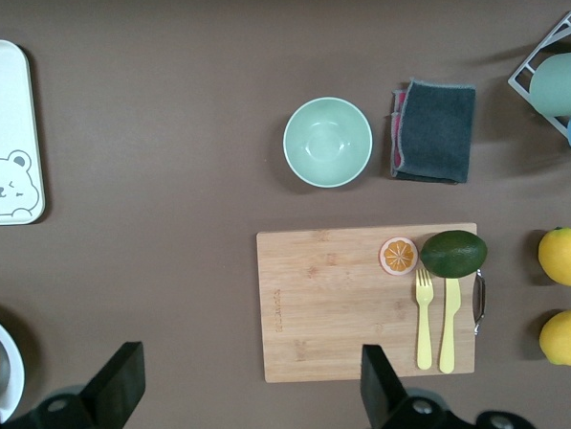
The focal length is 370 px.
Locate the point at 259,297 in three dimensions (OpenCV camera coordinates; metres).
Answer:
(-0.040, 0.127, 0.565)

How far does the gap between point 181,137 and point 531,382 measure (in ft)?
2.208

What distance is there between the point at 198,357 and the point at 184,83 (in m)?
0.425

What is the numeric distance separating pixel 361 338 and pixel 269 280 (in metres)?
0.170

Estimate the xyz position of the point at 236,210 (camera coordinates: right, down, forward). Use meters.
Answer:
(-0.074, -0.007, 0.565)

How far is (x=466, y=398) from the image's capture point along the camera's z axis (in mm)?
592

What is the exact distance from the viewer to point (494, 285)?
22.64 inches

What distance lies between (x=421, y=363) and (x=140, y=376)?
0.532 m

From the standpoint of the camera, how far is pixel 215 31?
0.540 meters

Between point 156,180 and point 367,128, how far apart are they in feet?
1.048

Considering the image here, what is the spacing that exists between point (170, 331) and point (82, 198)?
248mm

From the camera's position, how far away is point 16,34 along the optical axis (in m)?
0.540

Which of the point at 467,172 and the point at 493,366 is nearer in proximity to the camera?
the point at 467,172

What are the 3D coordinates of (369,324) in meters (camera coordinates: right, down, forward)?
(0.129, 0.169, 0.569)

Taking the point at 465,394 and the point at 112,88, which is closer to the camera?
the point at 112,88

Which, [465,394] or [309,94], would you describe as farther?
[465,394]

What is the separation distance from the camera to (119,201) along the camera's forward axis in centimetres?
56.3

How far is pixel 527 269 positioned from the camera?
0.573 m

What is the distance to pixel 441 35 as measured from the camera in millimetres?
541

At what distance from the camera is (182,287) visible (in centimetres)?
57.6

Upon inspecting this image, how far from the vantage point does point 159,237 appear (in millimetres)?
569
